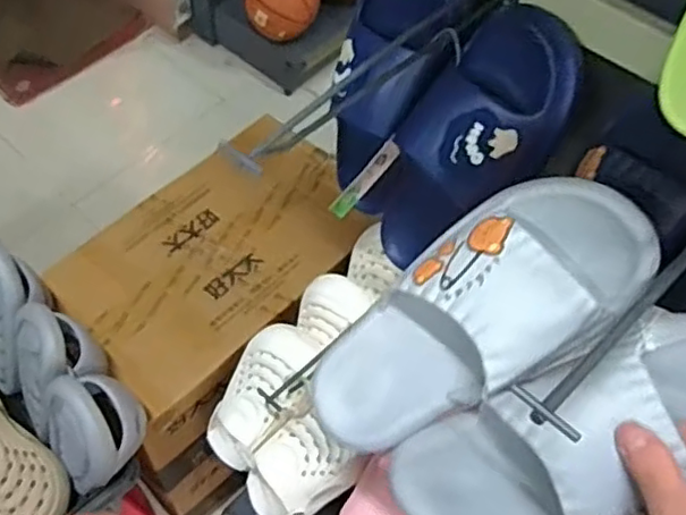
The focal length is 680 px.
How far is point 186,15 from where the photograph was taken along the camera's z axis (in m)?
2.414

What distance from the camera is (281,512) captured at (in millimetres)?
901

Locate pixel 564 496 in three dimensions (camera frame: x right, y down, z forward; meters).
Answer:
(0.134, 0.149, 0.437)

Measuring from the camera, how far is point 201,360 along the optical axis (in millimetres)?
946

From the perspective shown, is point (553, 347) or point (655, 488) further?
point (553, 347)

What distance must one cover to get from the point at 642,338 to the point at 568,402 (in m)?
0.059

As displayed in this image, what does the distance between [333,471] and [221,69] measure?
197.5cm

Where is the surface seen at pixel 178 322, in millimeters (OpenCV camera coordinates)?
(-246, 97, 981)

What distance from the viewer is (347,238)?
1.075 metres

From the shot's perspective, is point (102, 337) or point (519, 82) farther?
point (102, 337)

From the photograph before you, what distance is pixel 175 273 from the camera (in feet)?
3.388

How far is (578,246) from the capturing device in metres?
0.495

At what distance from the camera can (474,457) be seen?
530 millimetres

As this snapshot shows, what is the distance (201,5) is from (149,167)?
60.9 centimetres

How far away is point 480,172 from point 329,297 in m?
0.341

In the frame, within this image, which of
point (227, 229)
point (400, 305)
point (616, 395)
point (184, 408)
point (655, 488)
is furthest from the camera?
point (227, 229)

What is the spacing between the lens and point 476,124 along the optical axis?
2.053 feet

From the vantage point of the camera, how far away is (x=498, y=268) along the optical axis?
0.478m

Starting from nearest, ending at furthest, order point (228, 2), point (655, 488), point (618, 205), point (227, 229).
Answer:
1. point (655, 488)
2. point (618, 205)
3. point (227, 229)
4. point (228, 2)

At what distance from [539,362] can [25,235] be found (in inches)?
69.75

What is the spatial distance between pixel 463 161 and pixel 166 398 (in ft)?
1.719

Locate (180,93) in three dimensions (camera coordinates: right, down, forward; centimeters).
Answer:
(-60.4, -59.8, 249.0)
